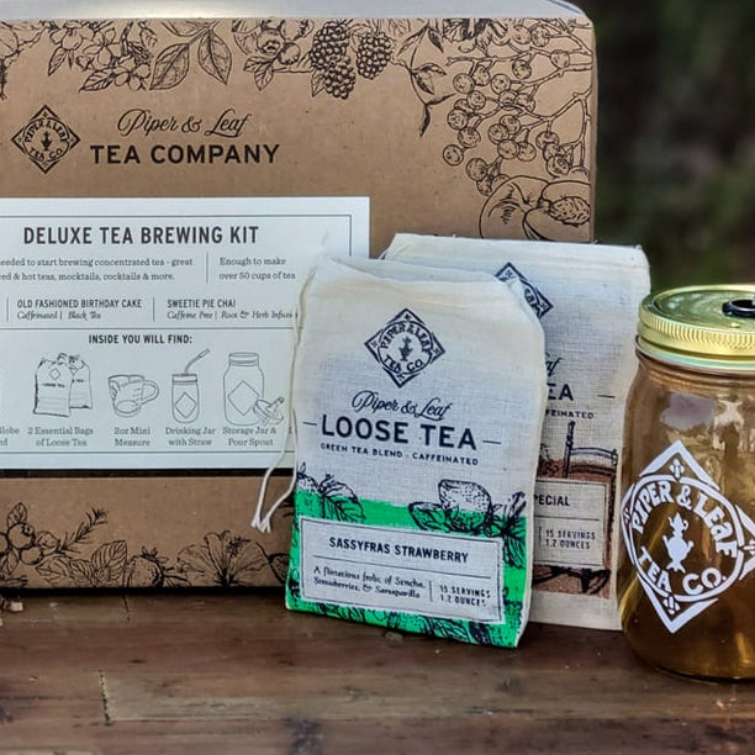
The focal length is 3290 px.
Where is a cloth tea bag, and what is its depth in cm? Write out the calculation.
Position in the image: (571, 404)
Endpoints: (547, 243), (597, 624)
Apparent size = sqrt((597 - 547)^2 + (624 - 243)^2) = 384 px
Physical size: about 18.2 cm
Distance = focal length * physical size / apparent size = 3290 * 18.2 / 384 = 155.9 cm
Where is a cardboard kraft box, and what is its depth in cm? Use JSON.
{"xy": [85, 236], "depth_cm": 159.4}
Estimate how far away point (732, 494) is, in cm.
146.5
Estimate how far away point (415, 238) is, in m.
1.579
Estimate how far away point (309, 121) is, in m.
1.594
